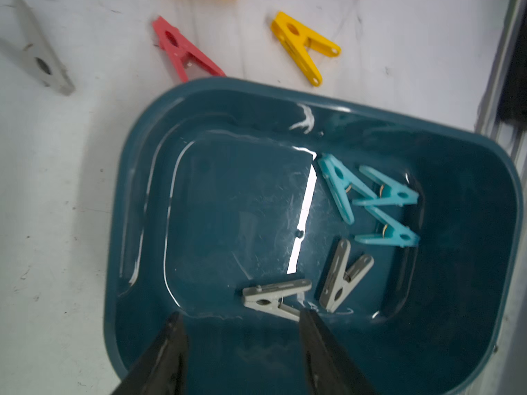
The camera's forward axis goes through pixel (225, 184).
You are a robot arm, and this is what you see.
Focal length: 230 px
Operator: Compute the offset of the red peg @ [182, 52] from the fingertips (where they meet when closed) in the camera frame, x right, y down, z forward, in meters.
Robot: -0.035, -0.133, 0.057
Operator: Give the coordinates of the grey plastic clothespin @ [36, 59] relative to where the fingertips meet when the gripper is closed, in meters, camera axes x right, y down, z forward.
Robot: -0.126, -0.126, 0.053
